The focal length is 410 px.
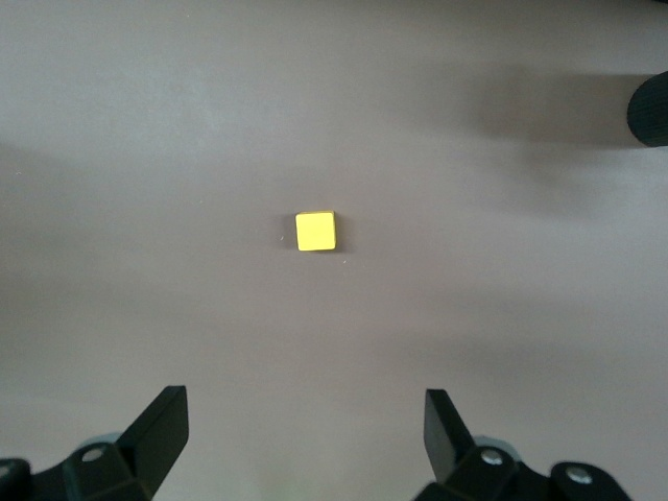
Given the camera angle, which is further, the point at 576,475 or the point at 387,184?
the point at 387,184

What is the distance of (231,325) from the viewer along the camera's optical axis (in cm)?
62.5

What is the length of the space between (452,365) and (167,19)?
648mm

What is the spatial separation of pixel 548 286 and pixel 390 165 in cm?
29.4

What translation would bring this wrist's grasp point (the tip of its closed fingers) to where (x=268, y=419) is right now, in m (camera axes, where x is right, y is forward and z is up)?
(-0.099, 0.486, -0.210)

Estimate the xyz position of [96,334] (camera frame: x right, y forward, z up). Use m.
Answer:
(-0.381, 0.637, -0.131)

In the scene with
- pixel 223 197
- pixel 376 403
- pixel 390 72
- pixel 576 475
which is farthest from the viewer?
pixel 376 403

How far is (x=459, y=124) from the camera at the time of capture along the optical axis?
56.0 centimetres

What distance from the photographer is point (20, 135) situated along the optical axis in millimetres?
587

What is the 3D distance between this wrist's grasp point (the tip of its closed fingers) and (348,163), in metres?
0.45

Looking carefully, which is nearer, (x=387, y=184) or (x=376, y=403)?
(x=387, y=184)

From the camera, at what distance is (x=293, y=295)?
61.3 cm

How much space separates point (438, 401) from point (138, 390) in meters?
0.65

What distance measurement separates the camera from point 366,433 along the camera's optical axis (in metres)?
0.65

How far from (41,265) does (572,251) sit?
0.80 meters

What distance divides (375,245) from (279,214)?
0.15 m

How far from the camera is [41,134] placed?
0.58 meters

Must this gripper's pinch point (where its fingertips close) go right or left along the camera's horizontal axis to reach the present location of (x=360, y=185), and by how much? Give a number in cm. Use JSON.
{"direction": "right", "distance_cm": 4.5}

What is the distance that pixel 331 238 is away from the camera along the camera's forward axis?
0.55 m

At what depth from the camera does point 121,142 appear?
0.58 metres

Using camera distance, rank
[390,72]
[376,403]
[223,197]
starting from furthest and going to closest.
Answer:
[376,403]
[223,197]
[390,72]

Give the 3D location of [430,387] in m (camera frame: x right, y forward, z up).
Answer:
(0.147, 0.629, -0.212)

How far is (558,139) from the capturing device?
55.7 cm

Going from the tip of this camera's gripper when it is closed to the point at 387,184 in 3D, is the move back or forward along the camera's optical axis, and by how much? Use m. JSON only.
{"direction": "forward", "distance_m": 0.414}

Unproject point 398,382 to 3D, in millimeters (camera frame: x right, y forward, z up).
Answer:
(96, 629, -204)

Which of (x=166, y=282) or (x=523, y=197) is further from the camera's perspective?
(x=166, y=282)

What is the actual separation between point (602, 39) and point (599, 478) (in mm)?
626
